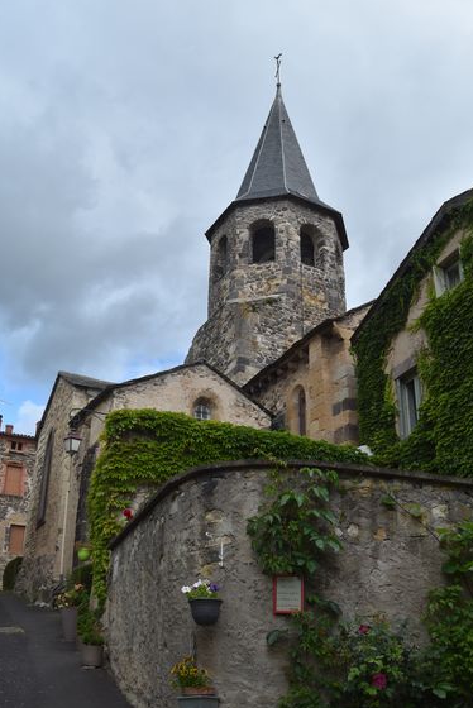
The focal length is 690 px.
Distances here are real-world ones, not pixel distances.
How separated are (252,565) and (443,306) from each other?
7755mm

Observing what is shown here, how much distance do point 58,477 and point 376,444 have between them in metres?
9.31

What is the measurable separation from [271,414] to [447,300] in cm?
686

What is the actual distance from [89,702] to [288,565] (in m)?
3.54

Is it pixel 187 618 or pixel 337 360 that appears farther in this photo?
pixel 337 360

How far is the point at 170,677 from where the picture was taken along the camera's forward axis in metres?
6.19

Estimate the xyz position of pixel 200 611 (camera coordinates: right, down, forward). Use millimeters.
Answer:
(-294, 2102, 5605)

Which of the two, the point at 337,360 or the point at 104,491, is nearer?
the point at 104,491

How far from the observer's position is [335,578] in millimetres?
5823

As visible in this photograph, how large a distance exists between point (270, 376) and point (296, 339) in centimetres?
603

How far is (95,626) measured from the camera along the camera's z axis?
32.3 feet

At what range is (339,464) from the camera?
627 centimetres

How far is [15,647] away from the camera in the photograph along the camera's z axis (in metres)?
10.5

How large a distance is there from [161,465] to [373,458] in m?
4.06

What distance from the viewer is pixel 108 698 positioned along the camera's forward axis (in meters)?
7.78

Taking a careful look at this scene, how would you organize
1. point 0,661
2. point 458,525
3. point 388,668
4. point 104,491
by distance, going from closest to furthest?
point 388,668 → point 458,525 → point 0,661 → point 104,491

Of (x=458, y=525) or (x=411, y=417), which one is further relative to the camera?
(x=411, y=417)

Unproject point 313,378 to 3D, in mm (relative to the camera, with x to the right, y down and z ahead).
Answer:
(1890, 610, 17065)

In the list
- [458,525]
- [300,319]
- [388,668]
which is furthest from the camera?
[300,319]

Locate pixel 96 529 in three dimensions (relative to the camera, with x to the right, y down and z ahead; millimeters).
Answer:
(-2311, 2900, 11434)

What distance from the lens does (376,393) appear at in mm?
14232

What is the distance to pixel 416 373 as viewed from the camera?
1310 centimetres

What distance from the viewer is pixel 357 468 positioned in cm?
622
